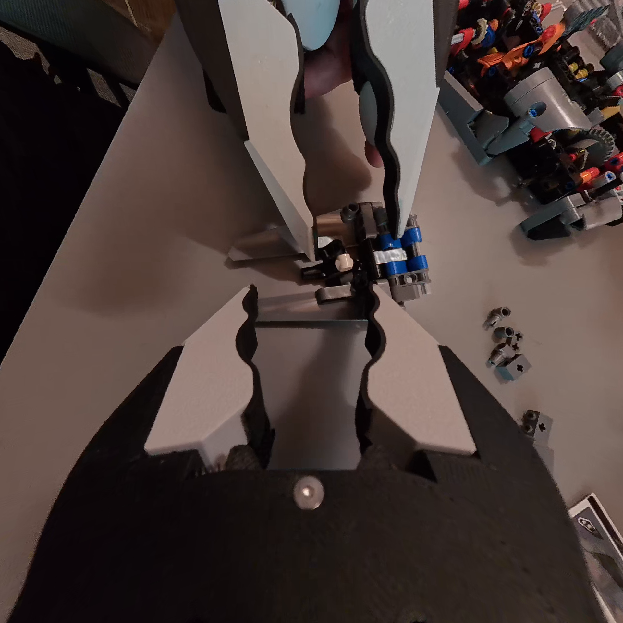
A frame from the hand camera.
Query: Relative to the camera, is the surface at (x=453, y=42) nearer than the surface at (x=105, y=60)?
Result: Yes.
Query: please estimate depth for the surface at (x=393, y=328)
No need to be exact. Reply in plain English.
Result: The surface at (x=393, y=328) appears at a camera distance of 4 inches.
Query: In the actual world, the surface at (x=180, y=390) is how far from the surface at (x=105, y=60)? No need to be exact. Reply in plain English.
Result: Measured in 3D, the distance from the surface at (x=180, y=390) to the surface at (x=105, y=60) is 19 inches.
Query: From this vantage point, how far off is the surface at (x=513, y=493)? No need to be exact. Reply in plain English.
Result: The z-distance from the camera to the surface at (x=513, y=493) is 2 inches.
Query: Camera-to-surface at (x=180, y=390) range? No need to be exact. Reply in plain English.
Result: The surface at (x=180, y=390) lies at roughly 3 inches from the camera.
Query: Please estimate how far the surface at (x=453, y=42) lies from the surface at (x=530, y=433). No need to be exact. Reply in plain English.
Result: The Euclidean distance from the surface at (x=453, y=42) to the surface at (x=530, y=433) measures 10 inches.
